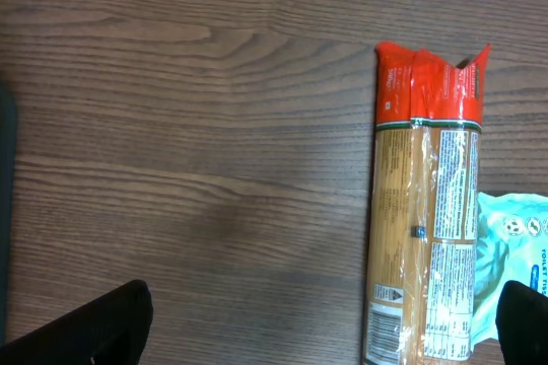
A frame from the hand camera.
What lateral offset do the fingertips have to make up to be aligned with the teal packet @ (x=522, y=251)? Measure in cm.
15.0 right
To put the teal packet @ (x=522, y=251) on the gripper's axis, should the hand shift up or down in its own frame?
down
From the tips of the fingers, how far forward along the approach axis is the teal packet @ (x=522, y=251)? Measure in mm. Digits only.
125
